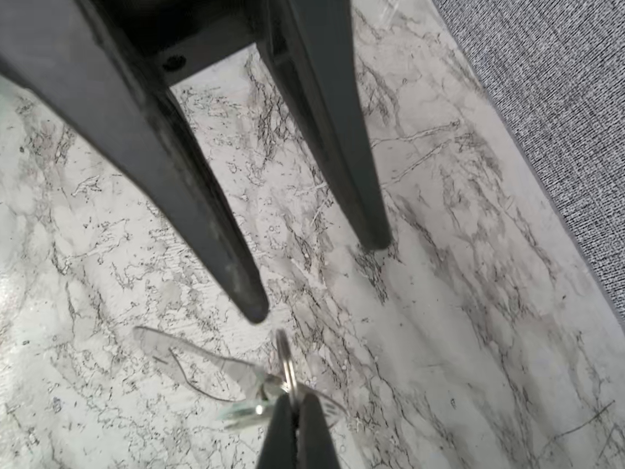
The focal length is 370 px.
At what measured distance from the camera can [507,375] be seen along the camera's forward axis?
428 mm

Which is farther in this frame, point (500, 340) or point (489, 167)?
point (489, 167)

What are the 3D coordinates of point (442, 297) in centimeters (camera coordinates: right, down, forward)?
(15.0, 6.6, 44.3)

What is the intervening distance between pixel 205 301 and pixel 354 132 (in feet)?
1.053

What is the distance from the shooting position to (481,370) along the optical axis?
423 millimetres

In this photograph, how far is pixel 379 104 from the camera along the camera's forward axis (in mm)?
537

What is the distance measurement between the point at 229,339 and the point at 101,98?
1.046 feet

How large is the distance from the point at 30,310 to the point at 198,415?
0.551ft

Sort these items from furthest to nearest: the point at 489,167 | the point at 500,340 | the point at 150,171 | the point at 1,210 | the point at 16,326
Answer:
the point at 489,167, the point at 500,340, the point at 1,210, the point at 16,326, the point at 150,171

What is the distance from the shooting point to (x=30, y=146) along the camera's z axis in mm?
370

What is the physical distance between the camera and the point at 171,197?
2.81 inches

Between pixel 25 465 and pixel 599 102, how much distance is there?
2.404ft

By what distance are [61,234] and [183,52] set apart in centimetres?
31.8

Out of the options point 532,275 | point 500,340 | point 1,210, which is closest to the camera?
point 1,210

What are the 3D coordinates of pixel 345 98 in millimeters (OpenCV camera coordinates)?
(6, -26, 73)

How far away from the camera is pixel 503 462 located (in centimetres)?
39.1

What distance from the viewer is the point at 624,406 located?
0.458 m

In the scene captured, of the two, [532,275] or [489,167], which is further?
[489,167]

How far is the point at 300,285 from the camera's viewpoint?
0.399 metres

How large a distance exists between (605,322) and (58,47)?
0.621m

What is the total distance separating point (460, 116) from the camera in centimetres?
57.7

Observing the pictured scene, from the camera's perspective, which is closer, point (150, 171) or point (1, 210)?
point (150, 171)

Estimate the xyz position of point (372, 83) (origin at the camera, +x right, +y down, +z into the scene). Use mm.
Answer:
(89, -216, 551)
